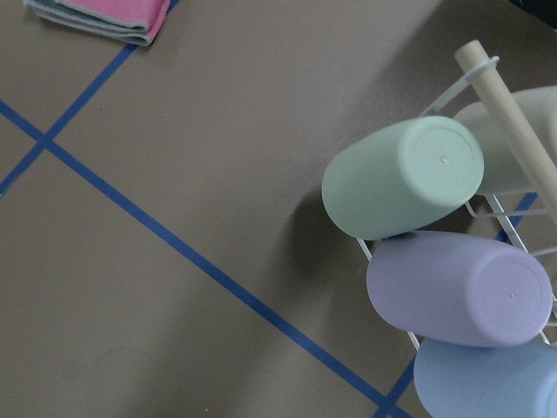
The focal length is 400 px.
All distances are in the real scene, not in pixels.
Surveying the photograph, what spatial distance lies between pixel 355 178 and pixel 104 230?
23.5 cm

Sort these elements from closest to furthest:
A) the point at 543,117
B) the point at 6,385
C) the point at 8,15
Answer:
1. the point at 543,117
2. the point at 6,385
3. the point at 8,15

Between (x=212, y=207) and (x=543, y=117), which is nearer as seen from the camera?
(x=543, y=117)

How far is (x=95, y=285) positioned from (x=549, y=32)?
0.49 metres

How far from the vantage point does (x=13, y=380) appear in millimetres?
343

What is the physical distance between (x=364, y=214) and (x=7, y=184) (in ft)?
1.05

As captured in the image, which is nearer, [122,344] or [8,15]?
[122,344]

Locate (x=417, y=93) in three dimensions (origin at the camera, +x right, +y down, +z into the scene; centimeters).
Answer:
(13.1, -10.8, 38.0)

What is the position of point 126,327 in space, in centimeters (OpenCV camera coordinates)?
(-13.3, 10.5, 35.0)

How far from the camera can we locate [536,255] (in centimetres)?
36.5

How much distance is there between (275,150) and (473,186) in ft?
0.65

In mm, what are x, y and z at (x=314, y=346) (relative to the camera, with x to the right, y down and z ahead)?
(31, 121, 351)

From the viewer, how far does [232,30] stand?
0.38 metres

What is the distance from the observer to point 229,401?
34.4cm

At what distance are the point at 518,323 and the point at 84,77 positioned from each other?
0.39m

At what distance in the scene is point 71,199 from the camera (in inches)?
14.25

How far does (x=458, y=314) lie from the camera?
21.4 centimetres

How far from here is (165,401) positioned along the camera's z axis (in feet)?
1.13

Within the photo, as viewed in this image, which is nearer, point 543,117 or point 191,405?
point 543,117

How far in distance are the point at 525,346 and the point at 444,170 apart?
115 millimetres

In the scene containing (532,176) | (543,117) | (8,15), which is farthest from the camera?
(8,15)

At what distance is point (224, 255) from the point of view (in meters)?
0.36

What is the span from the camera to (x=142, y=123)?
1.219 ft
